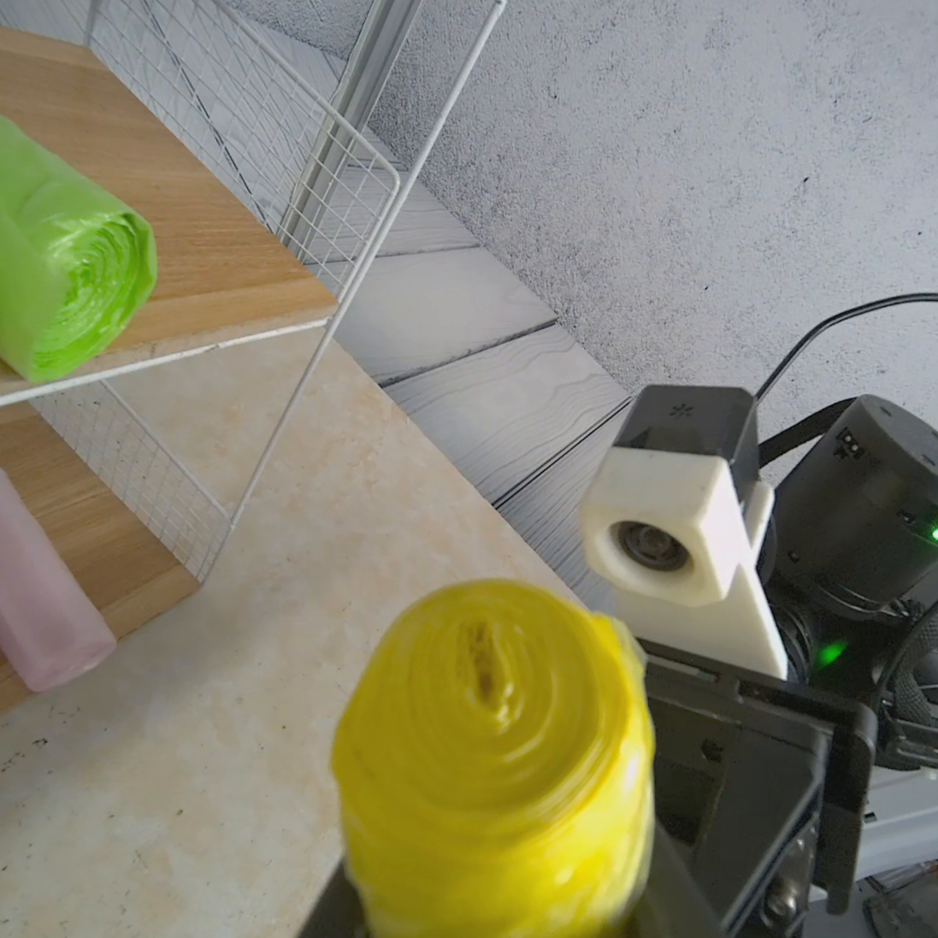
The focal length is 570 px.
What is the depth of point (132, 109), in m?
0.29
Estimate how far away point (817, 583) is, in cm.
19.7
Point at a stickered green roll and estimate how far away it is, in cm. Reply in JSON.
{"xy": [41, 250], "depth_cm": 14.6}
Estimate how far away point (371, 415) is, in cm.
69.9
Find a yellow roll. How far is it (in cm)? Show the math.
Position in the image: (514, 731)
Edge pixels: (334, 772), (650, 772)
Size in pixels = 650 − 334 = 316 px
Real size ≈ 3.9 cm
Distance from the camera = focal length × real size / size in pixels = 570 × 3.9 / 316 = 7.0 cm
